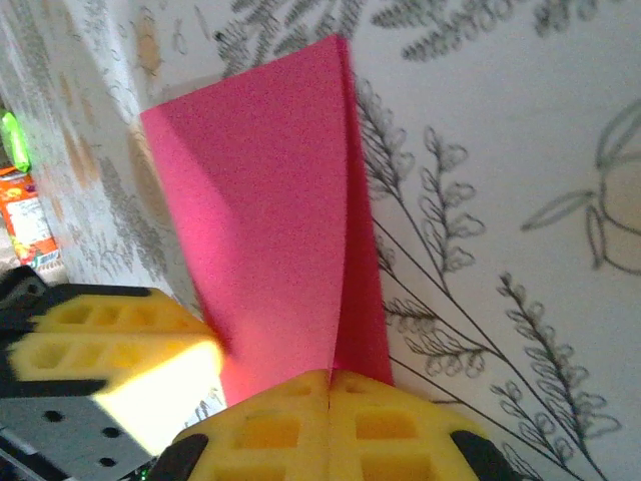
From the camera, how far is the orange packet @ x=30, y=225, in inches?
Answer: Somewhere near 21.1 in.
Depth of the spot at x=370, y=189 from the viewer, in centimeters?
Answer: It's 7.1 cm away.
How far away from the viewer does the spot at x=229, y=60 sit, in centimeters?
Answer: The camera is 9.1 cm from the spot at x=229, y=60.
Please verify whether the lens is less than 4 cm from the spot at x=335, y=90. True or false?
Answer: false
